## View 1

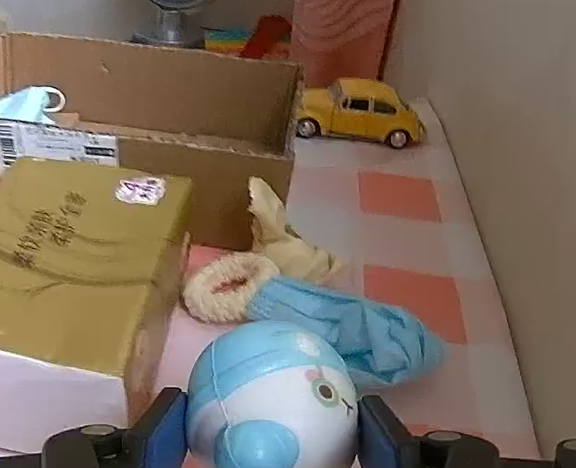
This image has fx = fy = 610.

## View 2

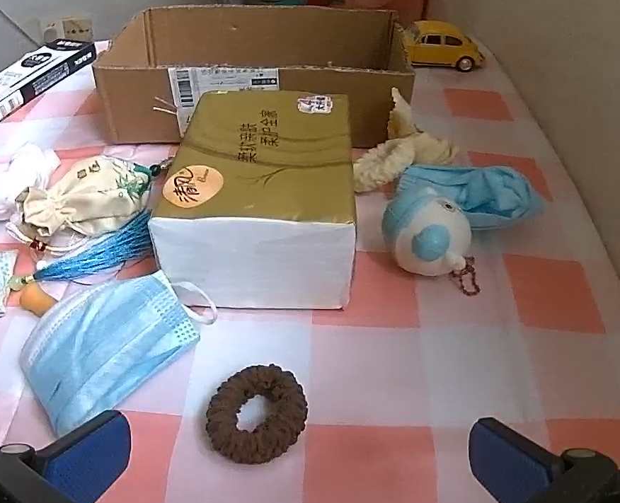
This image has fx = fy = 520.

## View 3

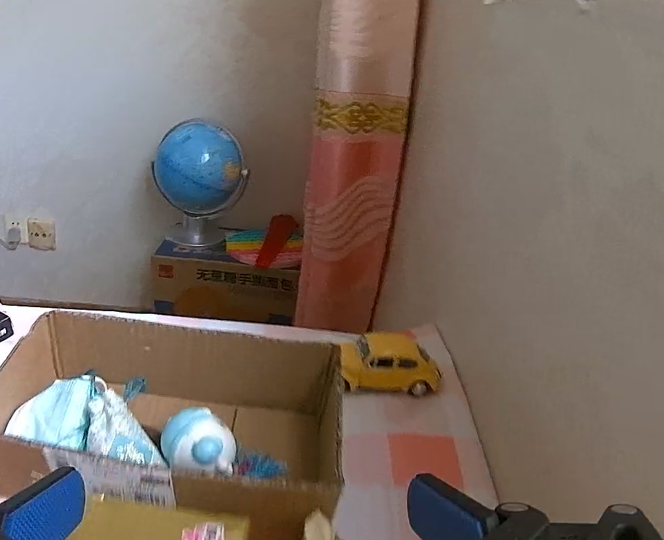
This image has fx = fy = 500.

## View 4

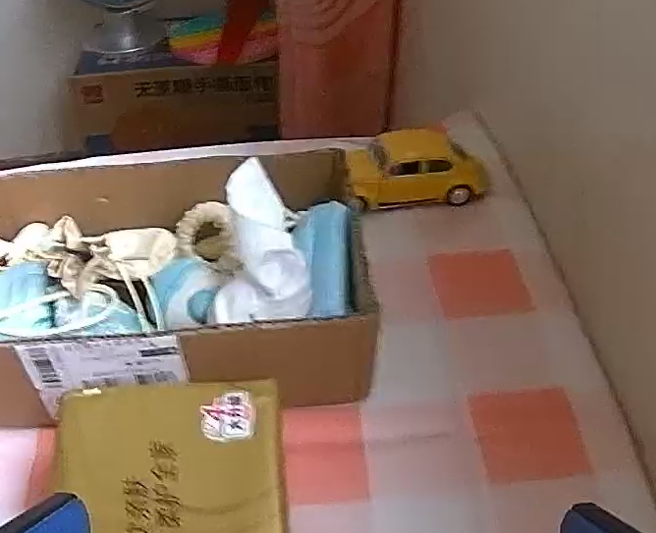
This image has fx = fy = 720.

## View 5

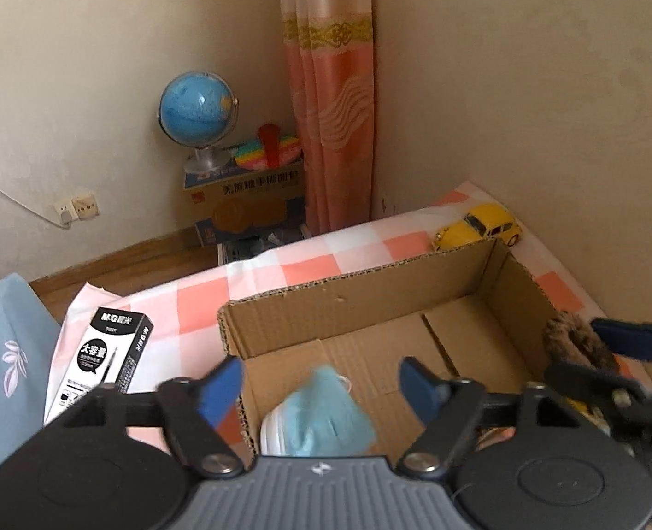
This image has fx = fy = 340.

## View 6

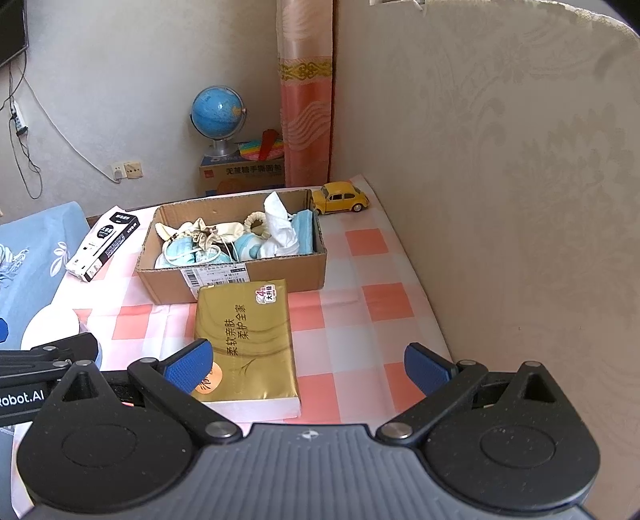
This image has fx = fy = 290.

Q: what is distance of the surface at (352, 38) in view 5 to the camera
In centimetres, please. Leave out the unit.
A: 56.8
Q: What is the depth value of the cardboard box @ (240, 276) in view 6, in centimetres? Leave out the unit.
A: 33.2
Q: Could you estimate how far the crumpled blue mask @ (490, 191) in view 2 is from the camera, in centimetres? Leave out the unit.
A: 29.1
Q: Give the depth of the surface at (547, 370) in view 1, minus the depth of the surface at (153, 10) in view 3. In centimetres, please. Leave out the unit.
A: -77.0
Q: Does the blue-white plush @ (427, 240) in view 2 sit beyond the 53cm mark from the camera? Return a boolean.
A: false
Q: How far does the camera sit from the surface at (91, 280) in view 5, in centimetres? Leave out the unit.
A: 111.3
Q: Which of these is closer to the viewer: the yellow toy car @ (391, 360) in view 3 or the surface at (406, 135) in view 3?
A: yellow toy car @ (391, 360) in view 3
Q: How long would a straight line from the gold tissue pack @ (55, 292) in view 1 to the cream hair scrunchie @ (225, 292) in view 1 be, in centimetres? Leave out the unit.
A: 9.7
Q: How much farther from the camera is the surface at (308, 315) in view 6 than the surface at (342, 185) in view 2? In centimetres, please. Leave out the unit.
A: 9.8
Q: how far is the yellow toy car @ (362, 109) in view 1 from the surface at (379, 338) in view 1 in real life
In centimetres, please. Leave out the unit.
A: 27.0
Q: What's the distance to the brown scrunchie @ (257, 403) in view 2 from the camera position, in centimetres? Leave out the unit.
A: 22.9
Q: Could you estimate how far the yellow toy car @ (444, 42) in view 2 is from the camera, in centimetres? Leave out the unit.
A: 49.1
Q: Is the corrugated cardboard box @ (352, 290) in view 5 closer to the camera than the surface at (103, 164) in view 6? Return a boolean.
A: true
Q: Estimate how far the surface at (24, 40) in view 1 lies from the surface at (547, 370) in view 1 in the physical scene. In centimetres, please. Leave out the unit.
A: 40.7
